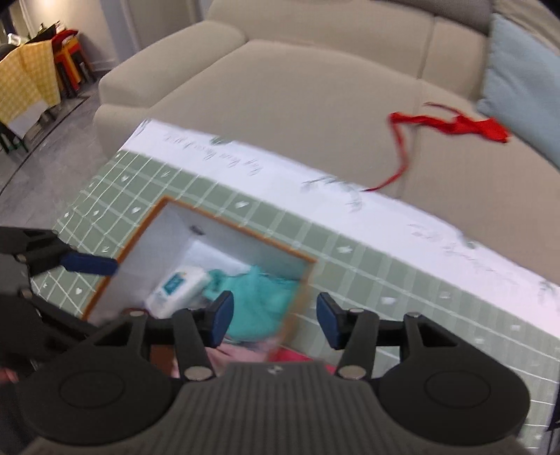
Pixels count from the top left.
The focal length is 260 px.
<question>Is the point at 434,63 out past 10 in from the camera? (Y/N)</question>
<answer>Y</answer>
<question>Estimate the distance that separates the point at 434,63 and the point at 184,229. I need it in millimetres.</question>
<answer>Straight line: 966 mm.</answer>
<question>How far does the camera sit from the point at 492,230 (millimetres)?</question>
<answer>Approximately 404 mm.</answer>
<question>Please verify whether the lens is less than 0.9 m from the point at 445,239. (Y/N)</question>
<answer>Y</answer>
